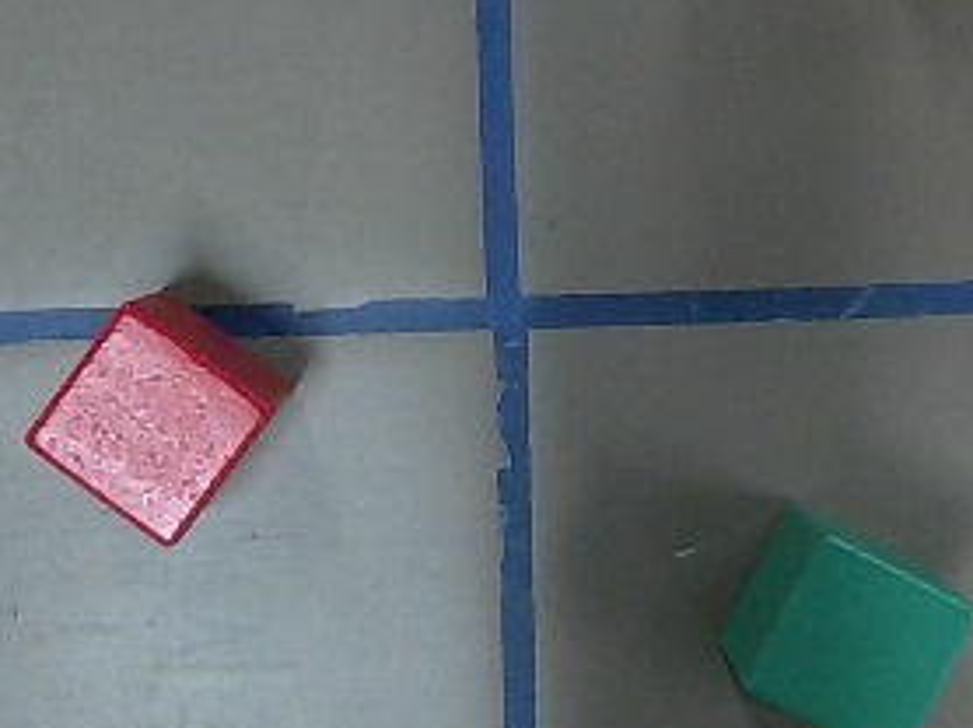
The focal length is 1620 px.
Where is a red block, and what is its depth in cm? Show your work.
Location: (169, 397)
Endpoints: (86, 359), (232, 469)
Size in pixels = sqrt((232 - 86)^2 + (469 - 359)^2) = 183 px
Physical size: about 4.8 cm
Distance from the camera = focal length * physical size / size in pixels = 1620 * 4.8 / 183 = 42.5 cm
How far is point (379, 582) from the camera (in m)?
0.49
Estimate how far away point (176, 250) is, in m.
0.47
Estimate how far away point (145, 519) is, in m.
0.43
